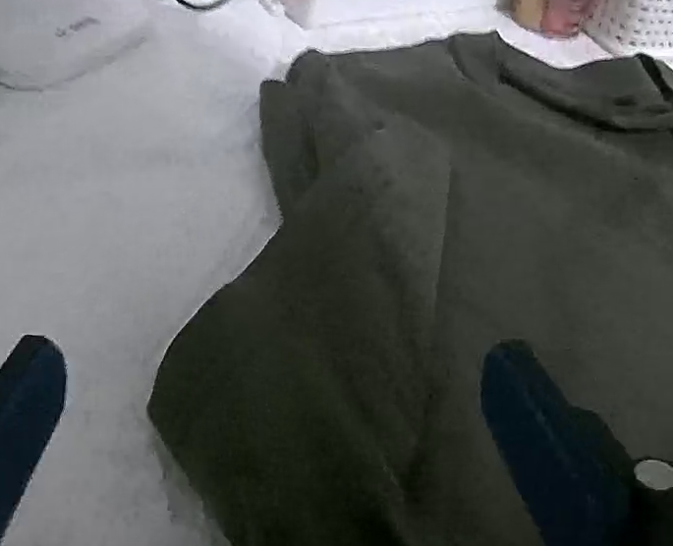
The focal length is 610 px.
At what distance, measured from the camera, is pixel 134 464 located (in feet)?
0.51

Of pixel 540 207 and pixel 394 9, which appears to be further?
pixel 394 9

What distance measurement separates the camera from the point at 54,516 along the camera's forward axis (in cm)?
14.0

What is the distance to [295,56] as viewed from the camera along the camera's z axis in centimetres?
31.0

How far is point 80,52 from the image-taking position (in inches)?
10.59

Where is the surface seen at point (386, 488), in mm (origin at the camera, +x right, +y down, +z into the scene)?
(13, 55, 148)

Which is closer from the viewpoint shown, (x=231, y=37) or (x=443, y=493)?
(x=443, y=493)

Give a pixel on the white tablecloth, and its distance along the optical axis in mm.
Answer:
(6,225), 199 mm

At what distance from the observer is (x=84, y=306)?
18.5 cm

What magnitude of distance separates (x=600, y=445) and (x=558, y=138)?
222mm

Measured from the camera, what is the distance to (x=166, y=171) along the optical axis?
0.23m

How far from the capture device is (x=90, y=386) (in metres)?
0.17

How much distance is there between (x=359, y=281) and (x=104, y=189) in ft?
0.36

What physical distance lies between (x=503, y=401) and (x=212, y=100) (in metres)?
0.21

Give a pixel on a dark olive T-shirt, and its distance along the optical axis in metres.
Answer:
(595, 284), 0.220 metres

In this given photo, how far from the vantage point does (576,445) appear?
0.08m

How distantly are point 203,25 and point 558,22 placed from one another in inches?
9.32

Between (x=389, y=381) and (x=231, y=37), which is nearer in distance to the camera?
(x=389, y=381)

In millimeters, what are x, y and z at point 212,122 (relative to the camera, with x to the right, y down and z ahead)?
(-55, -67, 260)
